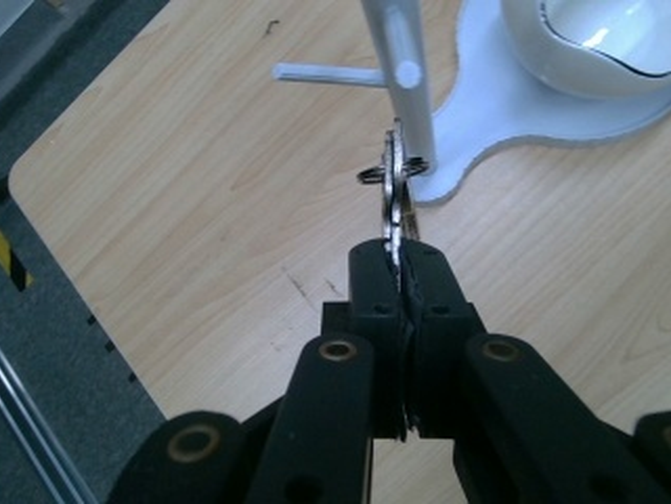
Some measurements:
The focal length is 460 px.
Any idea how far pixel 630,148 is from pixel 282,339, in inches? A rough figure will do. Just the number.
11
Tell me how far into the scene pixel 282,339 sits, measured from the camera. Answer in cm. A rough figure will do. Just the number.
35
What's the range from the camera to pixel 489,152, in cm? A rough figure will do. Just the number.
32
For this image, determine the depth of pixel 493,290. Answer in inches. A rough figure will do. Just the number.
12
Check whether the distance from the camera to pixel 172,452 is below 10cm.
yes
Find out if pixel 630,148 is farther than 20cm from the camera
yes
